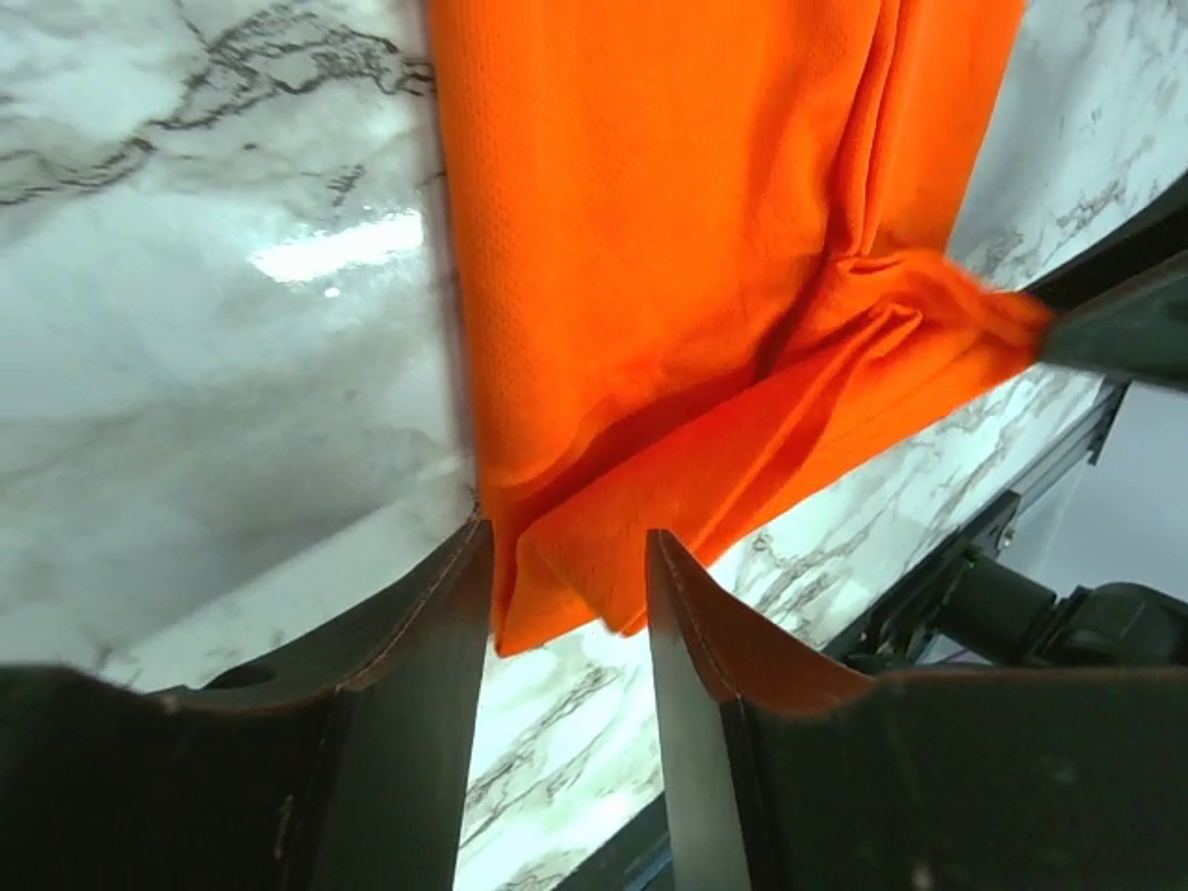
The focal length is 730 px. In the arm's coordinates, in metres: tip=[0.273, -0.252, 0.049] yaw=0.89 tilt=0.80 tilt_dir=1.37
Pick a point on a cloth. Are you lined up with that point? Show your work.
Cloth: pixel (708, 193)
Going straight down, the gripper lands at: (487, 489)
Offset right in the image ≈ 0.065 m
Offset up in the image ≈ 0.058 m
Image right, in the arm's axes = (cos(yaw), sin(yaw)) = (cos(0.89), sin(0.89)) = (0.629, 0.777)
Image up, in the arm's axes = (-sin(yaw), cos(yaw)) = (-0.777, 0.629)
Move = offset right · image right + offset up · image up = 0.065 · (0.629, 0.777) + 0.058 · (-0.777, 0.629) = (-0.004, 0.087) m
Goal = tip + move = (0.273, -0.252) + (-0.004, 0.087) = (0.269, -0.165) m
Length of the move = √((-0.004)² + 0.087²) = 0.087 m
Lined up (within 0.02 m)? 0.087 ≥ 0.02, so no
